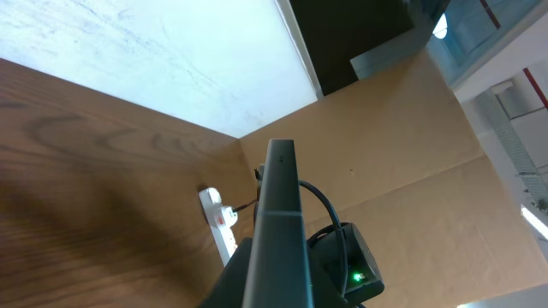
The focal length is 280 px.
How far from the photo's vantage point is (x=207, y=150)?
83.4 centimetres

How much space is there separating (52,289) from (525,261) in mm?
1109

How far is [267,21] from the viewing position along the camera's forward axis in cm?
50.6

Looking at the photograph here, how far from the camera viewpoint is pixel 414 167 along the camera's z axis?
0.922 m

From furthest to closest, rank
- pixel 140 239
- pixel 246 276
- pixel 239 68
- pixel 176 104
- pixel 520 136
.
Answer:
pixel 520 136 → pixel 176 104 → pixel 239 68 → pixel 140 239 → pixel 246 276

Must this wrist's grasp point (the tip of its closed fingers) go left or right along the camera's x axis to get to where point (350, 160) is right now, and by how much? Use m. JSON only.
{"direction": "right", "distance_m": 0.263}

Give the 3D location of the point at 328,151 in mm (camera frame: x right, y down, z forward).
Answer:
(188, -9, 1013)

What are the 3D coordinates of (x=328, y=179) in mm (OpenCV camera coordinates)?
(187, 90, 1005)

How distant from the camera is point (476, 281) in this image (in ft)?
2.735

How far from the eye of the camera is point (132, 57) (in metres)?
0.457

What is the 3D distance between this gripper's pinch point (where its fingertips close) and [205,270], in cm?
55.2

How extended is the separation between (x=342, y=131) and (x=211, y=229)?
0.582 meters

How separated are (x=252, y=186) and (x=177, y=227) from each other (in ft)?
1.727

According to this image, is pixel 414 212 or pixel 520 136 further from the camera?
pixel 520 136

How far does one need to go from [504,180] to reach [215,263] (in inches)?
130.52

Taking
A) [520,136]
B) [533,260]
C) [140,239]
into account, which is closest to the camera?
[140,239]

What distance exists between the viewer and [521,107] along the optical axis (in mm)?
2562

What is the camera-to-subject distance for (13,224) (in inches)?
11.87

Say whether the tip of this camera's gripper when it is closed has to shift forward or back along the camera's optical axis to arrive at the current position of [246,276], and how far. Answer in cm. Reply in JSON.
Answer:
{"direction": "back", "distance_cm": 2.8}

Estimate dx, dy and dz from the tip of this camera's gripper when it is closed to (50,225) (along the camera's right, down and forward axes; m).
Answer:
(-0.275, 0.053, 0.241)

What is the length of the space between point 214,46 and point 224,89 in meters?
0.177

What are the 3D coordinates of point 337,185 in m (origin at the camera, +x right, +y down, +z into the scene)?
(0.218, 0.110, 0.993)

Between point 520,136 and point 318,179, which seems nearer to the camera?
point 318,179

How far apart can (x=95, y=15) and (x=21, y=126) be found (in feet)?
0.559

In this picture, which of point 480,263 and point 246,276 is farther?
point 480,263

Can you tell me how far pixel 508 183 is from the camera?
9.243 feet

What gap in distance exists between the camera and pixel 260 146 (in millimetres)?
1102
